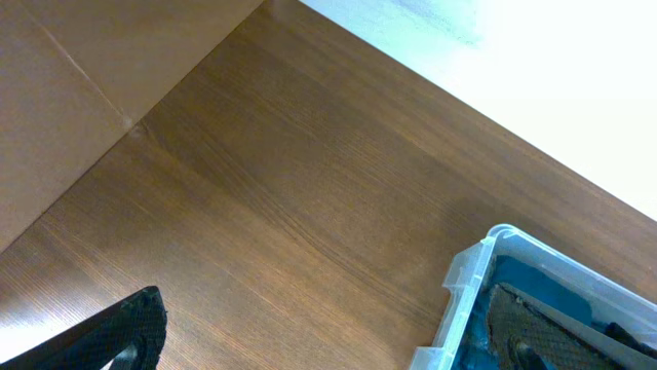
Input: Estimate depth: point [55, 324].
Output: around 47.2 centimetres
Input: For point [477, 39] and point [152, 323], whose distance to the camera is larger?
Output: point [477, 39]
Input: Judging from the image, how far is point [513, 146] from point [477, 39]?
Output: around 22.3 centimetres
Input: Determine the distance from point [427, 264] to point [55, 324].
Output: around 56.4 centimetres
